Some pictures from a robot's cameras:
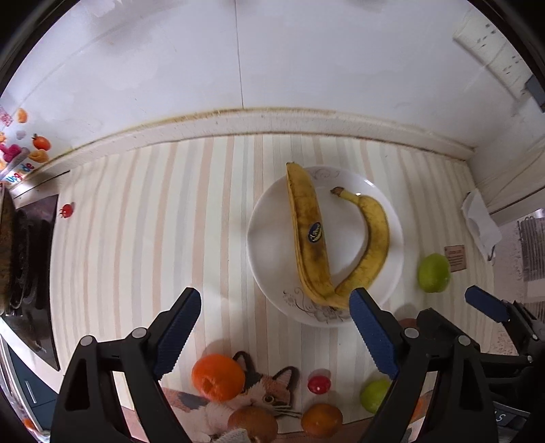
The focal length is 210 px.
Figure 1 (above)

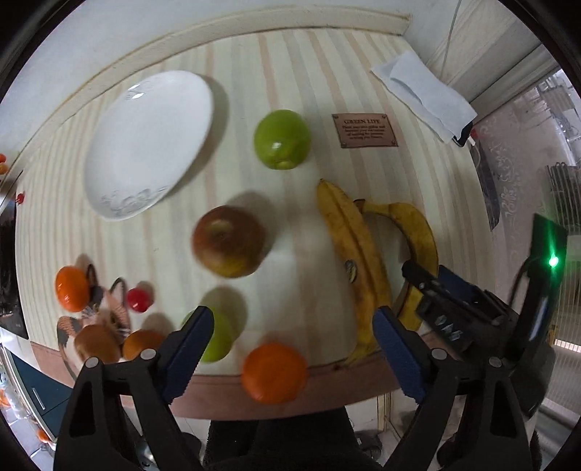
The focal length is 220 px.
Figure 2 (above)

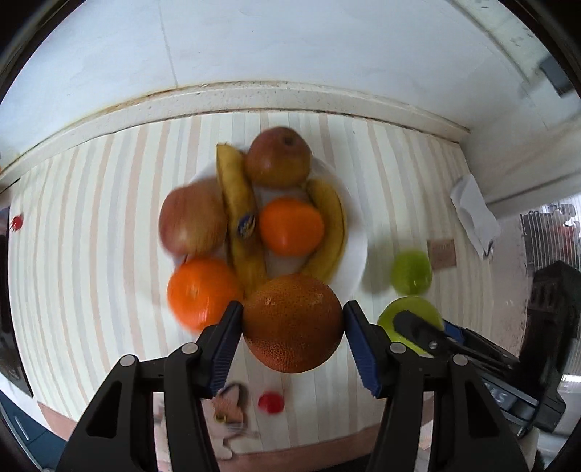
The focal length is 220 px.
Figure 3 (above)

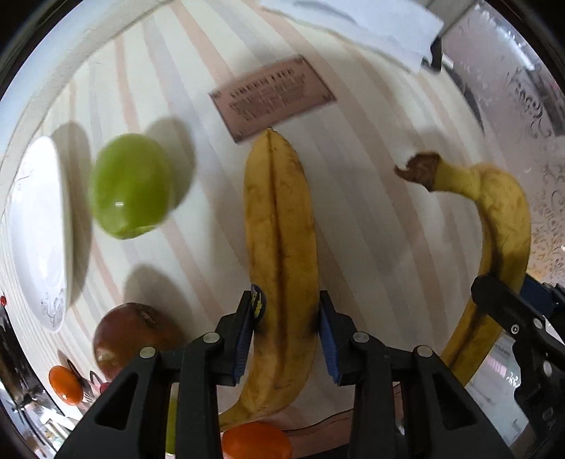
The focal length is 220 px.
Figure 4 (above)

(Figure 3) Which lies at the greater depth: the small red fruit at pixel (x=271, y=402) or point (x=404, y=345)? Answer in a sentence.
That's the small red fruit at pixel (x=271, y=402).
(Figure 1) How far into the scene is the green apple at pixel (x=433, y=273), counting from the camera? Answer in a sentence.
That's 22.9 centimetres.
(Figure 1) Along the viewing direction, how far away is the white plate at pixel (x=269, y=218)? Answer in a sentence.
It's about 25.8 centimetres away.
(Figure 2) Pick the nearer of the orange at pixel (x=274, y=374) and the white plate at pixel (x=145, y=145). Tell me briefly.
The orange.
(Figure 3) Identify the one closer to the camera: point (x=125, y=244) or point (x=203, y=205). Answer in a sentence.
Point (x=203, y=205) is the nearer one.
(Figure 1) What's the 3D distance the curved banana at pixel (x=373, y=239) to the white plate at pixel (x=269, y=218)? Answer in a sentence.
That's roughly 13.5 centimetres.
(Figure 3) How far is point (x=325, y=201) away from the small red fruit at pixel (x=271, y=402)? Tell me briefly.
Straight line: 22.9 centimetres.
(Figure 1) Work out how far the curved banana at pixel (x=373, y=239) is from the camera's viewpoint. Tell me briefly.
Estimated at 24.4 centimetres.
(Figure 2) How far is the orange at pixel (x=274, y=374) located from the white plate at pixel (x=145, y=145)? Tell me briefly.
~29.4 centimetres
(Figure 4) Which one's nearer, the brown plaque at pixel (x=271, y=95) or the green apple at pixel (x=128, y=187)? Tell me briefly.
The green apple, by the look of it.
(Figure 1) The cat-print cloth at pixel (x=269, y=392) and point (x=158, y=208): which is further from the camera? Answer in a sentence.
Point (x=158, y=208) is farther.
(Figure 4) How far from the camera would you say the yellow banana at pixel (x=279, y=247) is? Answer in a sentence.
It's roughly 8.7 centimetres from the lens.
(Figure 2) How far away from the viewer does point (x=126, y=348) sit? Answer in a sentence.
It's 16.9 centimetres away.
